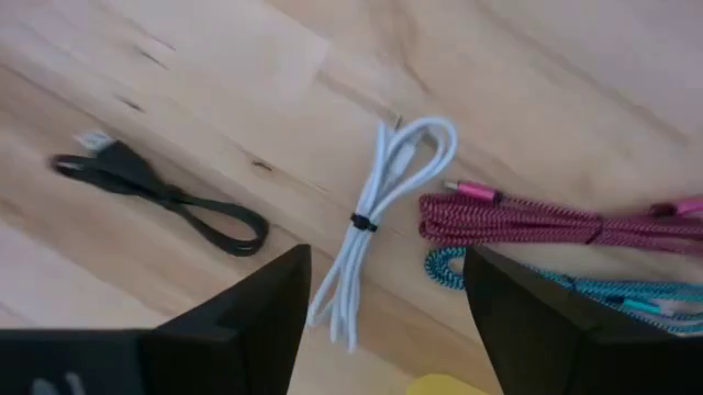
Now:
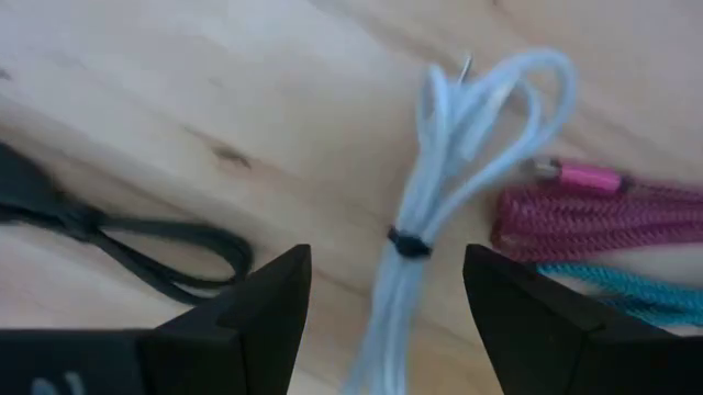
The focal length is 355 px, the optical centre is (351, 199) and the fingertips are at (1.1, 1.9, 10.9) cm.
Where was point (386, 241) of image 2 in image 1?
[349, 221]
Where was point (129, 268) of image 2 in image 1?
[193, 228]
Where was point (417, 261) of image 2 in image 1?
[366, 233]
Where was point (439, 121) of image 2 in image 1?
[379, 151]
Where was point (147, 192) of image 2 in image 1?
[208, 183]
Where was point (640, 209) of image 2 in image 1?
[507, 213]
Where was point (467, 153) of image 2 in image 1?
[398, 170]
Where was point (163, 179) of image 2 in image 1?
[219, 176]
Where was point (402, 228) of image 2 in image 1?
[358, 214]
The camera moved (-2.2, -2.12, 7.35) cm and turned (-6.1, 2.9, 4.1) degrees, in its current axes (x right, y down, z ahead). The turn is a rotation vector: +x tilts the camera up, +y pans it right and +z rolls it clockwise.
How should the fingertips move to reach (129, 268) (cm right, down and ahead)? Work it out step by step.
Match in image 1: (193, 228)
Lens distortion: small
With the camera's turn undone = (193, 228) rotated by (6.1, -2.9, -4.1) degrees = (173, 202)
Parallax in y = 202 - 268 = -66 px
Pixels from centre = 202 - 199 = 3 px
Depth = (focal length * move down - pixels from centre * move ahead) / parallax = (355 * (-2.12) - 3 * 7.35) / (-66) = (-752.6 - 22.05) / (-66) = -774.65 / (-66) = 11.7 cm
Right of the camera = (x - centre x) * depth / focal length = (129 - 351) * 11.7 / 355 = -7.3 cm
Down from the camera = (y - centre y) * depth / focal length = (268 - 199) * 11.7 / 355 = 2.3 cm
Offset = (right, down, depth) - fingertips = (-7.3, 2.3, 11.7) - (1.1, 1.9, 10.9) = (-8.4, 0.4, 0.8) cm
Between the fingers? no
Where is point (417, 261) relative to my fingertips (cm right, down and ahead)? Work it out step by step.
Match in image 1: (366, 233)
Lens distortion: small
With the camera's turn undone = (366, 233) rotated by (6.1, -2.9, -4.1) degrees = (349, 195)
Parallax in x = 349 - 417 = -68 px
Pixels from centre = 349 - 351 = -2 px
Depth = (focal length * move right - pixels from centre * move ahead) / parallax = (355 * (-2.2) - (-2) * 7.35) / (-68) = (-781 - (-14.7)) / (-68) = -766.3 / (-68) = 11.3 cm
Right of the camera = (x - centre x) * depth / focal length = (417 - 351) * 11.3 / 355 = 2.1 cm
Down from the camera = (y - centre y) * depth / focal length = (261 - 199) * 11.3 / 355 = 2.0 cm
Offset = (right, down, depth) - fingertips = (2.1, 2.0, 11.3) - (1.1, 1.9, 10.9) = (1.0, 0.1, 0.4) cm
Between the fingers? yes
